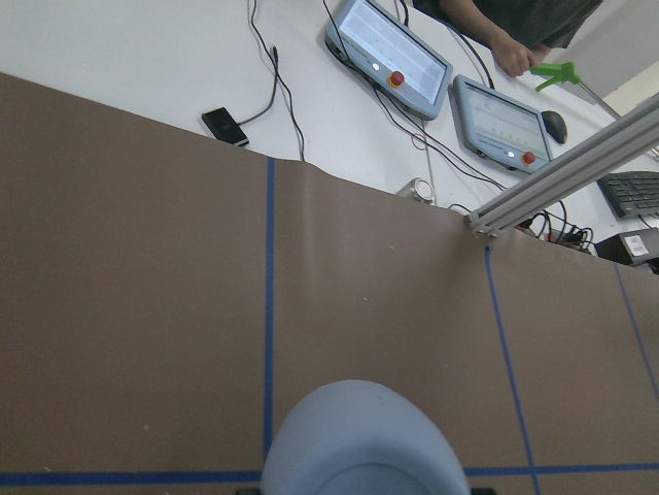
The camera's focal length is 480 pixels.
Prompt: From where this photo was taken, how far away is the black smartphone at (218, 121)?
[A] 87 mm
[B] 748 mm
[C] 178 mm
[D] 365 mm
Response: B

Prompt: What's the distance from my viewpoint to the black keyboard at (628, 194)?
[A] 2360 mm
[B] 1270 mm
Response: B

